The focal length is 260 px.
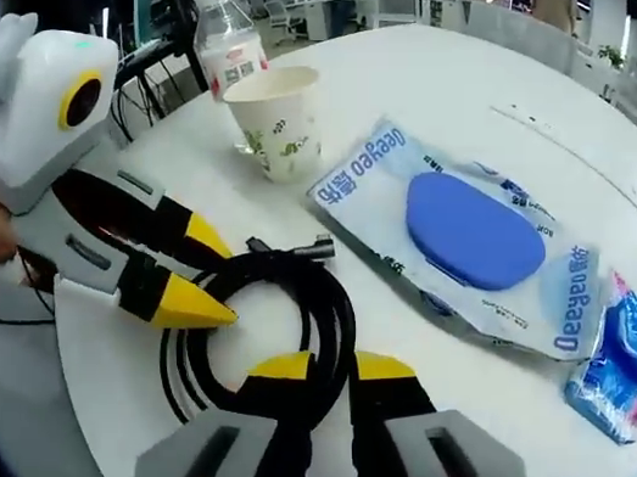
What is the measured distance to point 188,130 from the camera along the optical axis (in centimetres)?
31.5

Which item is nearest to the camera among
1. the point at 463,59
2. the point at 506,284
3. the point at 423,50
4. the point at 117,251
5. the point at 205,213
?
the point at 117,251

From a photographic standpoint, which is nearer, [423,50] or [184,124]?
[184,124]

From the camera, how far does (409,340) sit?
125mm

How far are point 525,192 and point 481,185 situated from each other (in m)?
0.042

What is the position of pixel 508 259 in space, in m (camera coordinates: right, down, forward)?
(0.116, 0.013, 0.126)

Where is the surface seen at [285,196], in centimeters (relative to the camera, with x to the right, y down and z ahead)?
(-2.6, -3.3, 20.0)

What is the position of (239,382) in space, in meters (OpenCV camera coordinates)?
(-0.046, 0.082, 0.124)

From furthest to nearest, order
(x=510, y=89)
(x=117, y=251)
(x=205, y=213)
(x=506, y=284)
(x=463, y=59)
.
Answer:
(x=463, y=59) > (x=510, y=89) > (x=205, y=213) > (x=506, y=284) > (x=117, y=251)

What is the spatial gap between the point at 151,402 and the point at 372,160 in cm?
23.7

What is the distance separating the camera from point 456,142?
0.210 metres

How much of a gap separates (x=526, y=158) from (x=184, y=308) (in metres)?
0.309

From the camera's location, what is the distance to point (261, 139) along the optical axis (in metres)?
0.169

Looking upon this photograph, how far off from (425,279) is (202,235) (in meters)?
0.128

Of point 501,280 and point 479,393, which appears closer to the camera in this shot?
point 479,393

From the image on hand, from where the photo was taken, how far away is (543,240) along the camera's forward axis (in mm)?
129

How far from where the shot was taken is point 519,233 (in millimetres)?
135

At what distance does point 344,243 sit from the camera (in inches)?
6.54

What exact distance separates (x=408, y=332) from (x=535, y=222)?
12.8 centimetres

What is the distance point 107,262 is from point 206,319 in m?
0.059

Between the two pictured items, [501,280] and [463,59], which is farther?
[463,59]

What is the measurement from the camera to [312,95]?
0.491ft

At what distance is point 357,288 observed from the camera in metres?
0.147
